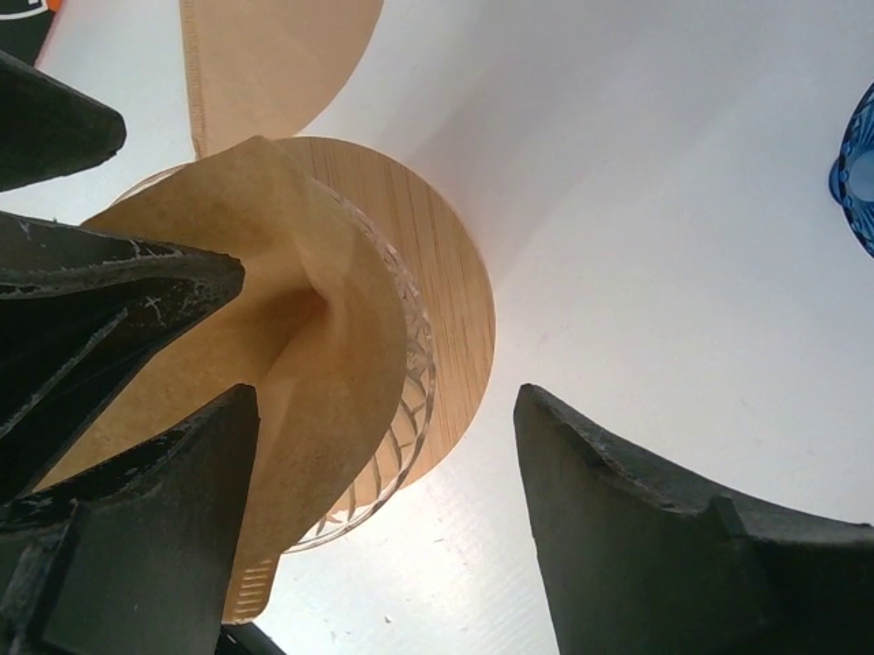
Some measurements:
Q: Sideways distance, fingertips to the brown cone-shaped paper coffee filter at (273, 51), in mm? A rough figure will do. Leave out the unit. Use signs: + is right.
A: -62
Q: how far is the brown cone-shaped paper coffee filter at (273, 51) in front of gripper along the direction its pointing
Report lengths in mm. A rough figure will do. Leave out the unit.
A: 233
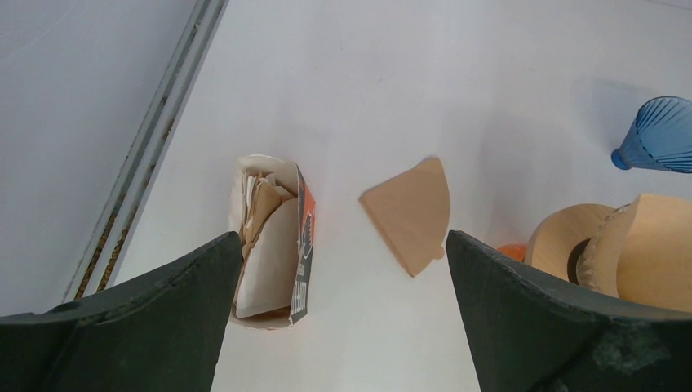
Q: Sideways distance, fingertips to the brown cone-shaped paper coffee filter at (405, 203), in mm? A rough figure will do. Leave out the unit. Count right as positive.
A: 73
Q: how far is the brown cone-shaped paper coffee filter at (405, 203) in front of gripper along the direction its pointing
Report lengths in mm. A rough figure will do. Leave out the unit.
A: 188
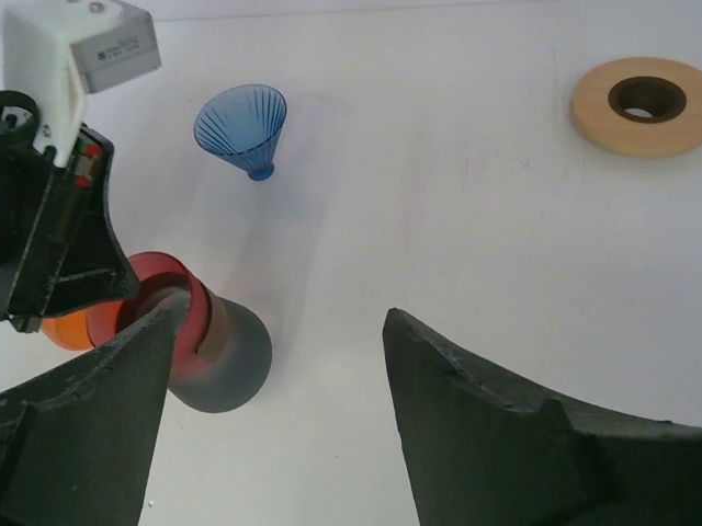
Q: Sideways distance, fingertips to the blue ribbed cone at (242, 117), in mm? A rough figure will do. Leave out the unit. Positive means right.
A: -40
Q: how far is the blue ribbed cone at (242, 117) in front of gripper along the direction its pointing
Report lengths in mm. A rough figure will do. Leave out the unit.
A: 348
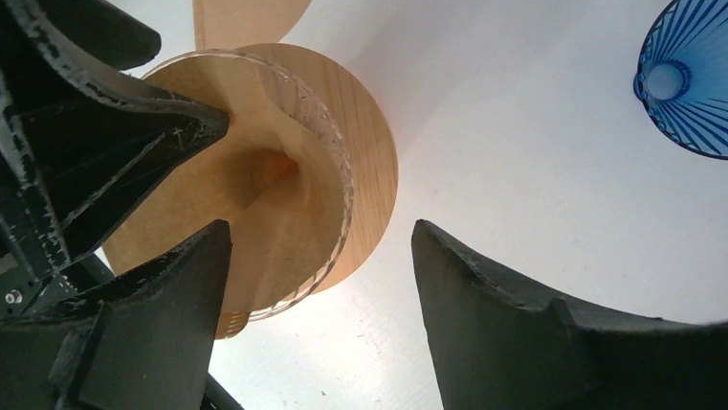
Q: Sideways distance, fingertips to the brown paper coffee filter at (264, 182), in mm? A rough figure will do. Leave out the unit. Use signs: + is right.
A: -28
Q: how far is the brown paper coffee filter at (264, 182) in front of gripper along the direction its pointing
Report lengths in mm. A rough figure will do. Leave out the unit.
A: 46
